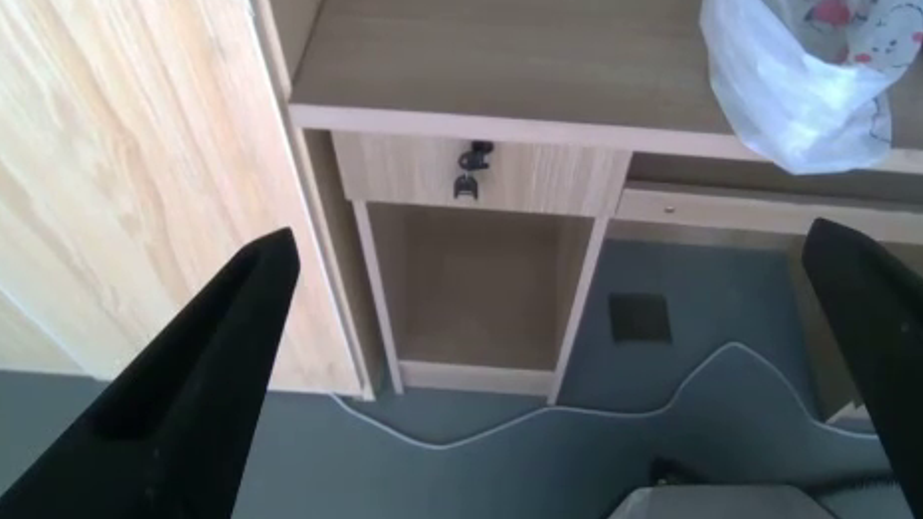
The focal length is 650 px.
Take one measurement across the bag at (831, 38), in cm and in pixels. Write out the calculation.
True span ≈ 19.3 cm
Endpoints: (705, 38), (922, 38)
Span in pixels = 922 - 705 = 217 px
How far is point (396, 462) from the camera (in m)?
1.101
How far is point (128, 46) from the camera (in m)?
0.538
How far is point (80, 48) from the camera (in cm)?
54.2
